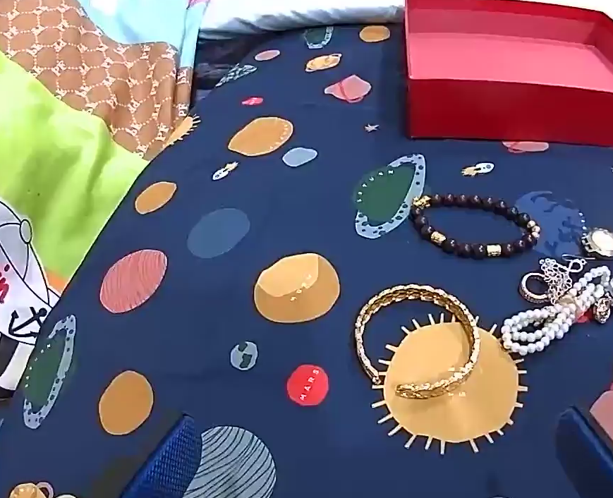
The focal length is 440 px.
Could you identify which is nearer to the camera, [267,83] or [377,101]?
[377,101]

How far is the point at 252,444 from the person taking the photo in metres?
0.17

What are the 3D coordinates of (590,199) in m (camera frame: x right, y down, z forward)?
(0.180, -0.036, 0.236)

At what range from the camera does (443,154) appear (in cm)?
28.5

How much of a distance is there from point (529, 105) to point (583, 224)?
3.63 inches

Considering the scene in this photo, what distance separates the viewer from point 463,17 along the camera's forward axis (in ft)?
1.38

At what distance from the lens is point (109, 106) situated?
0.39m

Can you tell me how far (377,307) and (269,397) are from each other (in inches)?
2.69

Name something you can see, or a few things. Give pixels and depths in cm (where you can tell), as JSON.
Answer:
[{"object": "open red cardboard box", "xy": [544, 116], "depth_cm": 26.0}, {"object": "gold woven bangle", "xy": [417, 345]}]

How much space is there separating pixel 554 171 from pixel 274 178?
191 mm

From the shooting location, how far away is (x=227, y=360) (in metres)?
0.21

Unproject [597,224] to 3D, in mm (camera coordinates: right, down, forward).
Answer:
(176, -18, 222)

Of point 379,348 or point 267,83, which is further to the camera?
point 267,83

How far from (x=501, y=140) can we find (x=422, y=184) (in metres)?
0.08

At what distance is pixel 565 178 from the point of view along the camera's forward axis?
0.25 metres

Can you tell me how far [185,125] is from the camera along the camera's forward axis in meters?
0.38

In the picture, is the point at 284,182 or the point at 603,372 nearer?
the point at 603,372

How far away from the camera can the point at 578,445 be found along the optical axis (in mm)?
85
